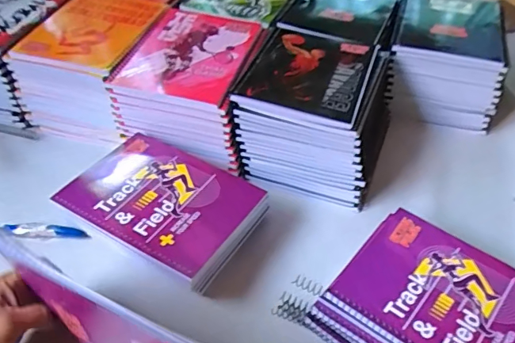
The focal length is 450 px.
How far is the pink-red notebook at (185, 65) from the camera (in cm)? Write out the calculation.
Opposite edges: (107, 88), (264, 29)
True size ≈ 22.0 cm
Apparent size = sqrt((264 - 107)^2 + (88 - 29)^2) = 168 px
Distance = focal length * true size / apparent size = 450 * 22.0 / 168 = 58.9 cm
